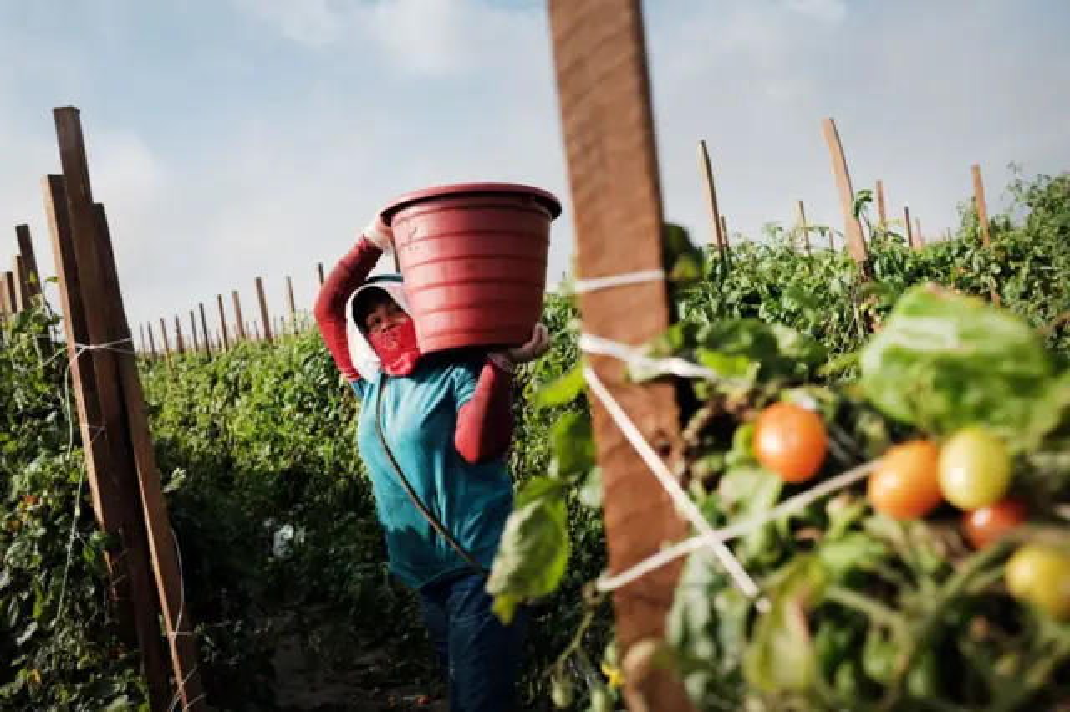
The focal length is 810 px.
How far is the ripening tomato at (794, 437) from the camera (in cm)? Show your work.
Endpoints: (789, 402), (789, 483)
True size ≈ 6.7 cm
Size in pixels = 483 - 402 = 81 px
Depth = focal length · true size / size in pixels = 810 · 6.7 / 81 = 67.0 cm
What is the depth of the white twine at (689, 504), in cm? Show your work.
Endpoints: (580, 336), (879, 465)
True size ≈ 30.0 cm
Size in pixels = √((879 - 580)² + (465 - 336)²) = 326 px
Depth = focal length · true size / size in pixels = 810 · 30.0 / 326 = 74.5 cm
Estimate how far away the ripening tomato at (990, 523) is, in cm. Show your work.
Endpoints: (965, 532), (1025, 511)
True size ≈ 4.5 cm
Size in pixels = √((1025 - 965)² + (532 - 511)²) = 64 px
Depth = focal length · true size / size in pixels = 810 · 4.5 / 64 = 57.0 cm
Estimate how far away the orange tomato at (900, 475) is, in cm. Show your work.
Endpoints: (909, 441), (909, 521)
True size ≈ 5.9 cm
Size in pixels = 521 - 441 = 80 px
Depth = focal length · true size / size in pixels = 810 · 5.9 / 80 = 59.7 cm
